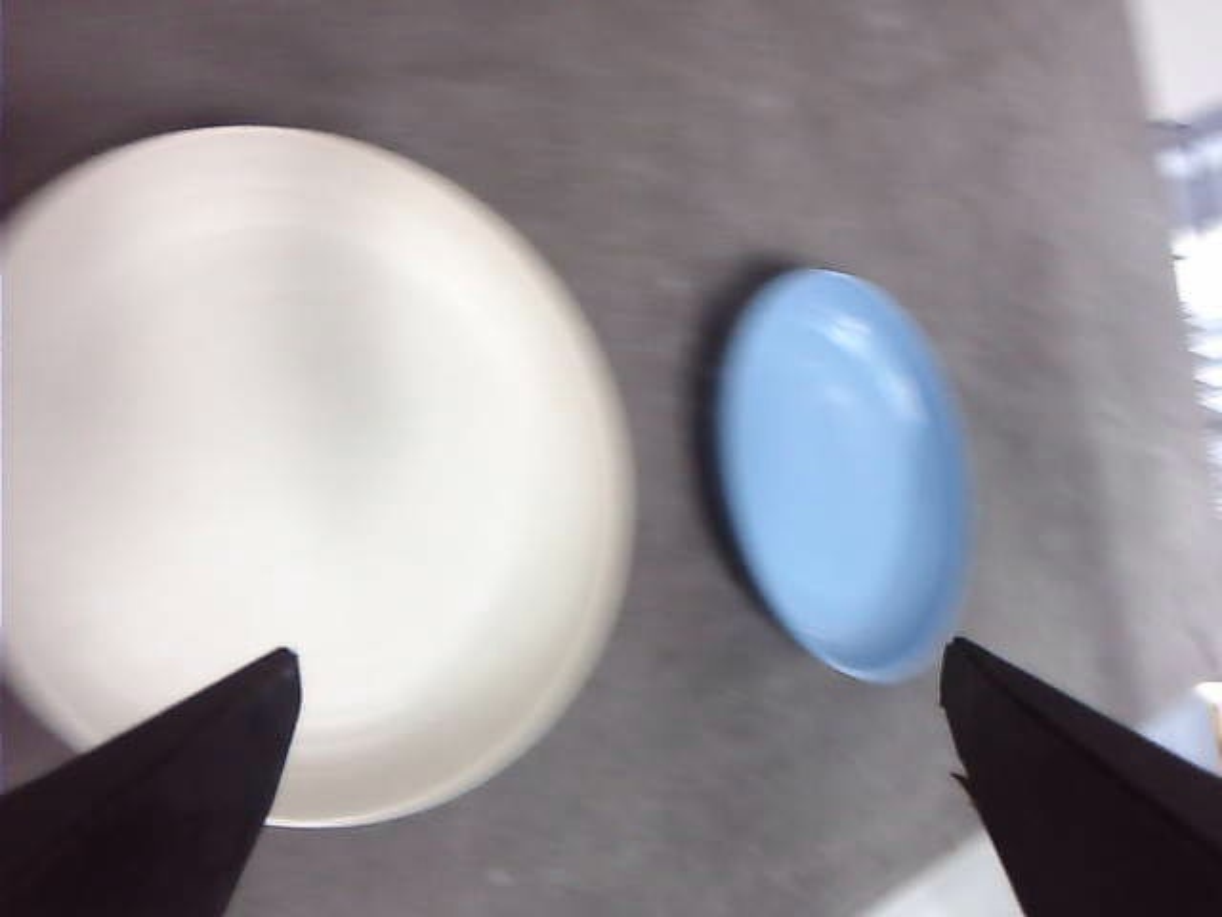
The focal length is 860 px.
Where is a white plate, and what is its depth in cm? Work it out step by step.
Location: (289, 461)
Edges: (316, 134), (316, 826)
Apparent size = 826 - 134 = 692 px
Actual size: about 20.3 cm
Distance = focal length * actual size / apparent size = 860 * 20.3 / 692 = 25.2 cm
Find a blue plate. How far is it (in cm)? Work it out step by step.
Location: (844, 469)
Edges: (831, 272), (831, 667)
Apparent size = 667 - 272 = 395 px
Actual size: about 19.3 cm
Distance = focal length * actual size / apparent size = 860 * 19.3 / 395 = 42.0 cm
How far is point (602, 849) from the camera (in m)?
0.329
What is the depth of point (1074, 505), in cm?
65.7
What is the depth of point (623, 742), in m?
0.342
